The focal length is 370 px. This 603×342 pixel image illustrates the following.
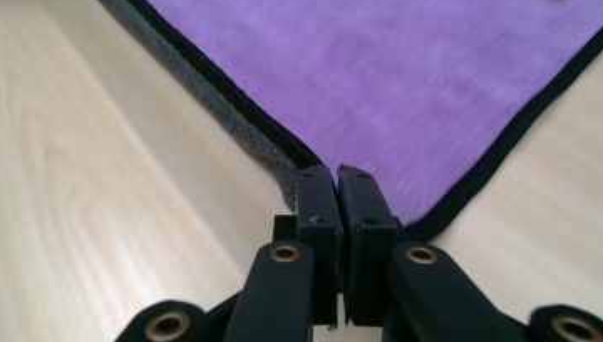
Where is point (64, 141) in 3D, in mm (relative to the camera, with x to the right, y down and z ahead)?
(-130, -16, 197)

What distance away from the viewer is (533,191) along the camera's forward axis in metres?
0.160

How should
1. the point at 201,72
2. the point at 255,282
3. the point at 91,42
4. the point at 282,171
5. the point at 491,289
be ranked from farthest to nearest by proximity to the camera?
the point at 91,42
the point at 201,72
the point at 282,171
the point at 491,289
the point at 255,282

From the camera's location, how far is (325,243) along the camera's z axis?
7.5cm

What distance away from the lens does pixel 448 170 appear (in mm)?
169

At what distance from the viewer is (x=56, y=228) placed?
166mm

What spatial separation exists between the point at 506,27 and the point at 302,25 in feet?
0.416

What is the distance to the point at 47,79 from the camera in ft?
0.748

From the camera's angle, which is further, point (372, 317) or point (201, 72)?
point (201, 72)

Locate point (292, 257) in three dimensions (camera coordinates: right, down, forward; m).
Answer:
(-0.002, 0.016, 0.069)

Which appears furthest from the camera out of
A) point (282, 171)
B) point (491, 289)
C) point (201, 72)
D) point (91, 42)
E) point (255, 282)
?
point (91, 42)

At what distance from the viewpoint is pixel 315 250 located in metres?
0.075

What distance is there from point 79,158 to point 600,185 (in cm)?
25.0

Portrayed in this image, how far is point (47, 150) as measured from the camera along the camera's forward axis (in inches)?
7.63

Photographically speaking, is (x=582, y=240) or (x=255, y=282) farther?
(x=582, y=240)

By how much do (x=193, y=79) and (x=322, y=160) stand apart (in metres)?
0.096

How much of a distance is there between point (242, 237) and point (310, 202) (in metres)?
0.080

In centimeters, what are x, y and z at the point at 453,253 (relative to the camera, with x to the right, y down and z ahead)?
(6.1, 3.3, 14.7)

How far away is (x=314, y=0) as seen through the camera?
0.829 feet

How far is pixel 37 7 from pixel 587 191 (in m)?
0.379

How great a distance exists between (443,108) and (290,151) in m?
0.084

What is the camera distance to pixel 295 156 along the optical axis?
173 mm

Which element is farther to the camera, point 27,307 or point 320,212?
point 27,307
